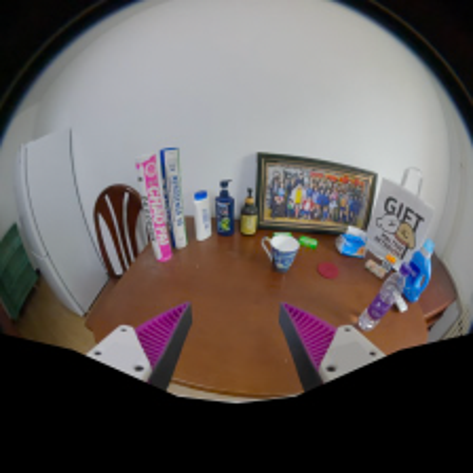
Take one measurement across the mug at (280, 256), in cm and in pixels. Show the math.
Actual span ≈ 11.4 cm
Edge pixels: (280, 237), (280, 271)
Span in the image = 271 - 237 = 34 px
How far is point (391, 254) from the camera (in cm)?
59.4
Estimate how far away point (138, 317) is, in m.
0.43
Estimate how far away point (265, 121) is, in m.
0.69
